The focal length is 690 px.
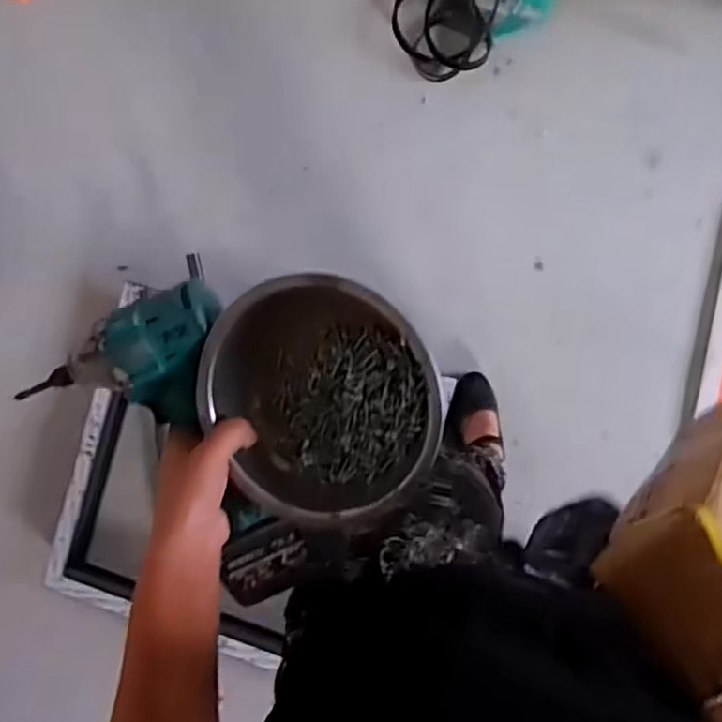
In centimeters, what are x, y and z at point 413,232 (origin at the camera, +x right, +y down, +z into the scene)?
(11.1, -27.6, 146.9)

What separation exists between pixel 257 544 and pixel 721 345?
116.6cm

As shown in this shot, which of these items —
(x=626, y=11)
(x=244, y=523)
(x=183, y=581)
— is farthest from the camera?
(x=626, y=11)

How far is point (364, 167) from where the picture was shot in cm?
145.4

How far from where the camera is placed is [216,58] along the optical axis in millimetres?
1460

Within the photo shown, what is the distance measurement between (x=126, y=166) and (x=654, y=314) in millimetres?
1174

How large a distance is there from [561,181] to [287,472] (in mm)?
1115

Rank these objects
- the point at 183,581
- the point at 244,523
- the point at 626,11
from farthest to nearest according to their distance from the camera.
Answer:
the point at 626,11, the point at 244,523, the point at 183,581

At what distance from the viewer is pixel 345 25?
56.16 inches

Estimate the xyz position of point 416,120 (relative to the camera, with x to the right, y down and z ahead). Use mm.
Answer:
(117, -506, 1444)

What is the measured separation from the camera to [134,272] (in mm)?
1492

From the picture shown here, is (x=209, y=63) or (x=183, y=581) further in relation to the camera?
(x=209, y=63)

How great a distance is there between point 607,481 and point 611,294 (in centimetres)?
38.3

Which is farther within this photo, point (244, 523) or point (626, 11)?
point (626, 11)

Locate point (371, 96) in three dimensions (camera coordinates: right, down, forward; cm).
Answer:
(2.2, -55.8, 144.2)

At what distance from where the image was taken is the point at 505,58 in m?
1.43

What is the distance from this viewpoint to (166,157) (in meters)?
1.48

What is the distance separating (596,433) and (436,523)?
0.87m

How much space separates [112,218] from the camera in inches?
59.87

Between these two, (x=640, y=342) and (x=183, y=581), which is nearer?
(x=183, y=581)

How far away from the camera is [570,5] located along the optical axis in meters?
1.39

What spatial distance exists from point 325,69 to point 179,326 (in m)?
1.10

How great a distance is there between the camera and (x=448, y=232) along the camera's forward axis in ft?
4.83
